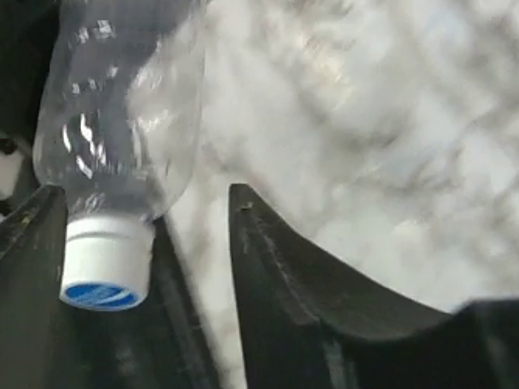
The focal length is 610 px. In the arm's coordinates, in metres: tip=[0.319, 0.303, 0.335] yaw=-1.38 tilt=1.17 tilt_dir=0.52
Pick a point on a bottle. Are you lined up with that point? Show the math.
Bottle: at (121, 105)
Where the gripper would land if it went straight down: (458, 216)
Offset right in the picture ≈ -0.053 m
Offset up in the picture ≈ 0.039 m
Picture right, in the arm's axes = (cos(yaw), sin(yaw)) = (cos(-1.38), sin(-1.38)) = (0.190, -0.982)
Picture up, in the arm's axes = (-sin(yaw), cos(yaw)) = (0.982, 0.190)
Move = offset right × picture right + offset up × picture up = -0.053 × (0.190, -0.982) + 0.039 × (0.982, 0.190) = (0.028, 0.059) m
Goal = tip + move = (0.319, 0.303) + (0.028, 0.059) = (0.347, 0.362) m
Distance to move = √(0.028² + 0.059²) = 0.065 m
Lined up (within 0.02 m)? 0.065 ≥ 0.02, so no
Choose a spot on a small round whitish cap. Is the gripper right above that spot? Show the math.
Small round whitish cap: at (107, 252)
Where the gripper would land if it went straight down: (458, 216)
Offset right in the picture ≈ -0.047 m
Offset up in the picture ≈ -0.014 m
Picture right, in the arm's axes = (cos(yaw), sin(yaw)) = (cos(-1.38), sin(-1.38)) = (0.190, -0.982)
Picture up, in the arm's axes = (-sin(yaw), cos(yaw)) = (0.982, 0.190)
Move = offset right × picture right + offset up × picture up = -0.047 × (0.190, -0.982) + (-0.014) × (0.982, 0.190) = (-0.023, 0.043) m
Goal = tip + move = (0.319, 0.303) + (-0.023, 0.043) = (0.296, 0.346) m
Distance to move = √((-0.023)² + 0.043²) = 0.049 m
Lined up (within 0.02 m)? 0.049 ≥ 0.02, so no
